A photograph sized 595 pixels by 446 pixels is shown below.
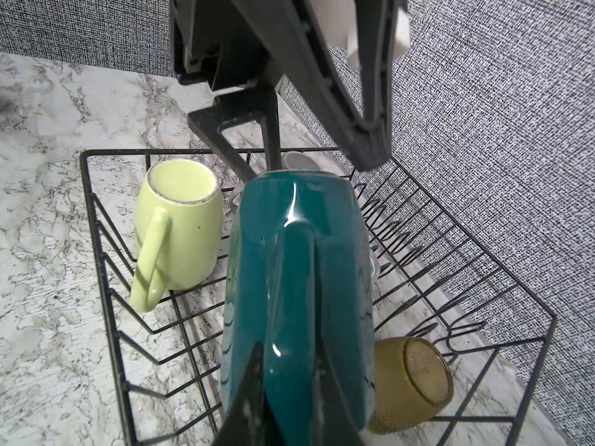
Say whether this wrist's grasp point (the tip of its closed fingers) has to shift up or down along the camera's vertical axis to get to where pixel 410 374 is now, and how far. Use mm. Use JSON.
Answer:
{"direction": "down", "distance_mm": 70}

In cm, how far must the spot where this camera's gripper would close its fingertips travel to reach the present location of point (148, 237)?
14.9

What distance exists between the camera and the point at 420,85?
0.489 metres

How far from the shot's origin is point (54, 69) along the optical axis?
0.433 metres

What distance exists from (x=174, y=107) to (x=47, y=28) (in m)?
0.250

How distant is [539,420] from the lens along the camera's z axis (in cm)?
37.7

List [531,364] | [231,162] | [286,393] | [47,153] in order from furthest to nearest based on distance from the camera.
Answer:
[531,364] > [47,153] > [231,162] > [286,393]

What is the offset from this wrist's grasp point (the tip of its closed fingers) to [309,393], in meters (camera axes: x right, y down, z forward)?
(0.007, -0.007, -0.029)

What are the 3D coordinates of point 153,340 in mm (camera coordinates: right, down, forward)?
(-142, 108, 242)

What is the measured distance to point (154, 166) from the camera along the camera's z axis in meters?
0.198

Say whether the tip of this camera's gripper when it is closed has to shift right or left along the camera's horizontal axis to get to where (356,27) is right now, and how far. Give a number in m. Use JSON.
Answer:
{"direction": "right", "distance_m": 0.024}

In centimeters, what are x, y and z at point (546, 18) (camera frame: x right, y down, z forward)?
(34.5, -26.5, 35.7)

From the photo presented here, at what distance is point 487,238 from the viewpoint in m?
0.439

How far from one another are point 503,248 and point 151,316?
51.9 cm

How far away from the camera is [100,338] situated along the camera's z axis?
0.226 m

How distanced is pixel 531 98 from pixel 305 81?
0.466 m

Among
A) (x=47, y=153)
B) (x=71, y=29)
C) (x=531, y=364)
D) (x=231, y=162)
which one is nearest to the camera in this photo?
(x=231, y=162)

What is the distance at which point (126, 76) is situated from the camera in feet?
1.683

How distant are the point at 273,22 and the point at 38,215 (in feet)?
1.165

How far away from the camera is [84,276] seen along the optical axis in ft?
0.828

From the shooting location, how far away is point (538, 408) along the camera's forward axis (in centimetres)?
39.0

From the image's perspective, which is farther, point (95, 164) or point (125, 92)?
point (125, 92)

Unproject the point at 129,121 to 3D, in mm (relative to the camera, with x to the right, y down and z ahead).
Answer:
(-304, -170, 431)

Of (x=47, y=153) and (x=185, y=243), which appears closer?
(x=185, y=243)

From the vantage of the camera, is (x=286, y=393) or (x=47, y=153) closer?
(x=286, y=393)

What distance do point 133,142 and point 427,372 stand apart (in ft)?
1.619

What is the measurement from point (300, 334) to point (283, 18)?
83 mm
